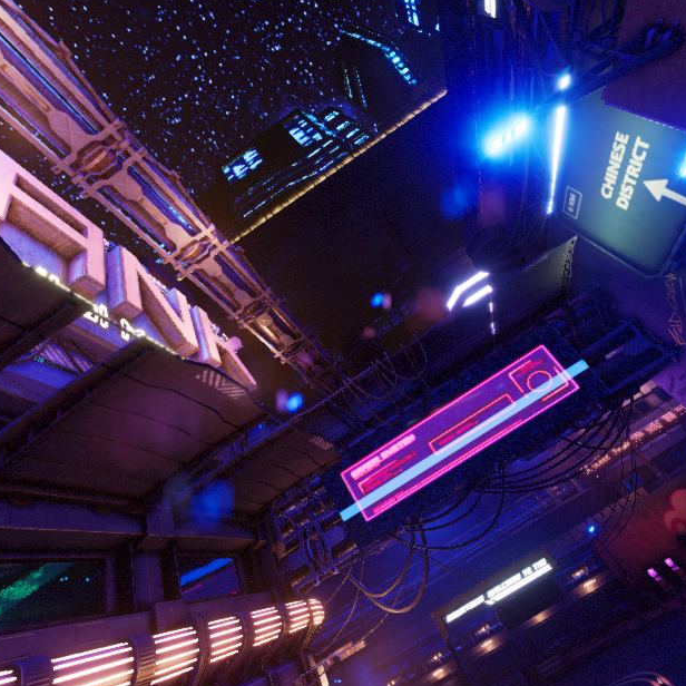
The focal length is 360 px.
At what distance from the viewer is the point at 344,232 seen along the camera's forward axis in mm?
78707

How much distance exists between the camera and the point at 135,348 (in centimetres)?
593

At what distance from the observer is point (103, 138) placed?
41.4 ft

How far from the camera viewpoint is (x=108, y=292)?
11.8m

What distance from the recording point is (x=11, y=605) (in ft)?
21.1

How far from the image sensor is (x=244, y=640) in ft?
28.0

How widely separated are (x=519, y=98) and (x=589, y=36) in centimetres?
759

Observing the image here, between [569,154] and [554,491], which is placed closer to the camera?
[569,154]

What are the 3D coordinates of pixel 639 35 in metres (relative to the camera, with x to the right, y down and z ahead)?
(4.97, -5.15, 6.00)

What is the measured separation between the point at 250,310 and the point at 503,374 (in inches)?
569

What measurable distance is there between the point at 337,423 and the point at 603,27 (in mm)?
15907

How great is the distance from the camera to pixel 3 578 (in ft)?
21.5

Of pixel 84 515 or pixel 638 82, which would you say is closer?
pixel 638 82

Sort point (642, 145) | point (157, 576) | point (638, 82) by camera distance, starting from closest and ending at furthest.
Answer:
1. point (638, 82)
2. point (157, 576)
3. point (642, 145)

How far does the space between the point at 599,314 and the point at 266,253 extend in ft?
222

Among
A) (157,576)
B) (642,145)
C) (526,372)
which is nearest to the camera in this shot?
(157,576)

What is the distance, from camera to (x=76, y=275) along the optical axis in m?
10.2

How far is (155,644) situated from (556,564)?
1400cm

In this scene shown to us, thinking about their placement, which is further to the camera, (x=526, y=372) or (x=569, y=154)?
(x=526, y=372)

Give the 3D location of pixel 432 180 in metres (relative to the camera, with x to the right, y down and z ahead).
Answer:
(19.87, -35.91, 79.18)

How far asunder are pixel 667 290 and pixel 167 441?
19.8 metres

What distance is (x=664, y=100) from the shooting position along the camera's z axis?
6.44 m

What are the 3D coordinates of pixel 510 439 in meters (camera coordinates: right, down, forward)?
(8.02, 4.61, 17.07)
